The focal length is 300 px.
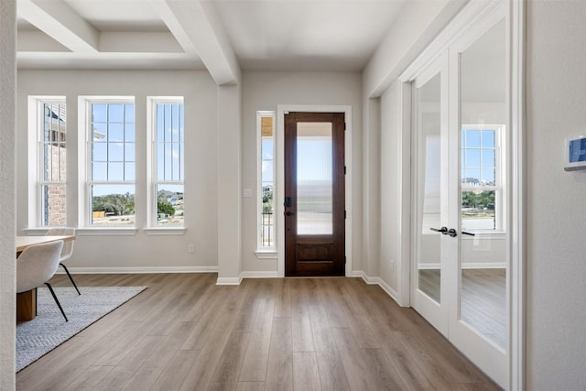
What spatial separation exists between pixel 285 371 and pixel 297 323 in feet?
2.46

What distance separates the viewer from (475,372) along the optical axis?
194cm

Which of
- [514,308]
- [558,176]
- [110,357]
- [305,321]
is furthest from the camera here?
[305,321]

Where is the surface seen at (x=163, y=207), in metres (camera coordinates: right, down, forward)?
(-2.00, 0.18, 4.62)

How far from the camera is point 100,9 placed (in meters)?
3.33

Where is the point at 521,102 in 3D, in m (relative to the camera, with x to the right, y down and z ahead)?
(1.16, -0.47, 1.52)

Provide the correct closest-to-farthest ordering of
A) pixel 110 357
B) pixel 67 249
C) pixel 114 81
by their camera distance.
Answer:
pixel 110 357 → pixel 67 249 → pixel 114 81

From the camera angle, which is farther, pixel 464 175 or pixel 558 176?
pixel 464 175

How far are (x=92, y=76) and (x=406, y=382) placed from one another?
5399 millimetres

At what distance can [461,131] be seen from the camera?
2.24 m

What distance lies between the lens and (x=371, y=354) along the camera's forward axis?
7.09ft

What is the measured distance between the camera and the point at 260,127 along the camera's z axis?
4.41m

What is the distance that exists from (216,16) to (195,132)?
6.31 ft

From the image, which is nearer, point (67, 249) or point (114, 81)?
point (67, 249)

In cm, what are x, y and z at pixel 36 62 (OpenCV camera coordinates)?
(-363, -188, 424)

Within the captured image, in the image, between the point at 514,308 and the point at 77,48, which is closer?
the point at 514,308

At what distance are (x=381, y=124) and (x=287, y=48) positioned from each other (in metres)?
1.55

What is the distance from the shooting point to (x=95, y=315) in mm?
2912

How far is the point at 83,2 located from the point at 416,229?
4.23m

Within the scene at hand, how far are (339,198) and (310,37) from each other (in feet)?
6.93

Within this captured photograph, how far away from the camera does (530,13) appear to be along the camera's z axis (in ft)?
4.87

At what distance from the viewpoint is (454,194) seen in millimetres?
2303

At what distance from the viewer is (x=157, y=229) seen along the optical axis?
4.46 meters
